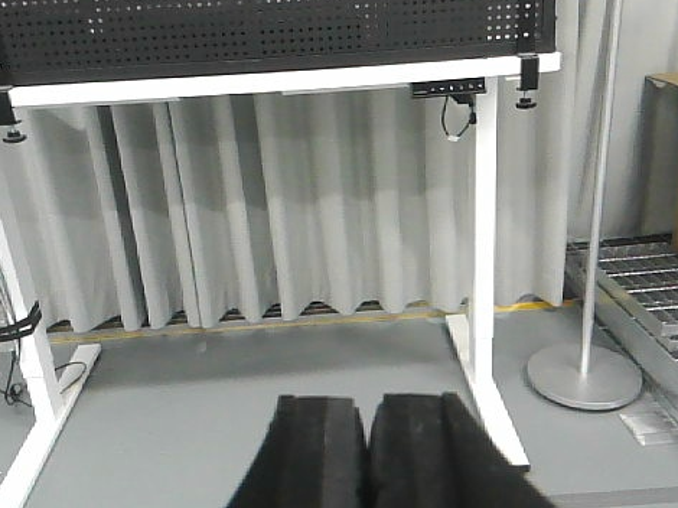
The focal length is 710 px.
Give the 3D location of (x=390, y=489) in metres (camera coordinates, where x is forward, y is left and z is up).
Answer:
(0.091, -0.007, -0.030)

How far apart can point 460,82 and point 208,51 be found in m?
0.425

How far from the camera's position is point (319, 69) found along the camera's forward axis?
1197mm

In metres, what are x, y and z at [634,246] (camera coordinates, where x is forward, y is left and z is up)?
(2.090, -0.877, 0.022)

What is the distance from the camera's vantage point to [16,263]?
158.3cm

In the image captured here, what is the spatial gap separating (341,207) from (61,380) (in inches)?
34.48

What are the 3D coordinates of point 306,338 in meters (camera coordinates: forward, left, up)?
(2.076, 0.094, -0.249)

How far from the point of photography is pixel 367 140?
198.5 centimetres

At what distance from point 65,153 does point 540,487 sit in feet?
4.809

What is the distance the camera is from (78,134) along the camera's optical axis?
1956 mm

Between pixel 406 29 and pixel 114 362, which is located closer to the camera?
pixel 406 29

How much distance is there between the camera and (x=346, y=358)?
196.4cm

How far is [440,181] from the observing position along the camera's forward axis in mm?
2005

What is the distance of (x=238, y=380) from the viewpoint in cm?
189.4

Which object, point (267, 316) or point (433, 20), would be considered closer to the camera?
point (433, 20)

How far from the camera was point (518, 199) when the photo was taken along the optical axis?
205.7 cm

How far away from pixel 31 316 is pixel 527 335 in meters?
1.292

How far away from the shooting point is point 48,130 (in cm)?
193.7

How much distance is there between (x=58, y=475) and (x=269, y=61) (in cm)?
102.8

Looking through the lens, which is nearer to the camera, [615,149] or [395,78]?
[395,78]

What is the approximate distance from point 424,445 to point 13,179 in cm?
211.1
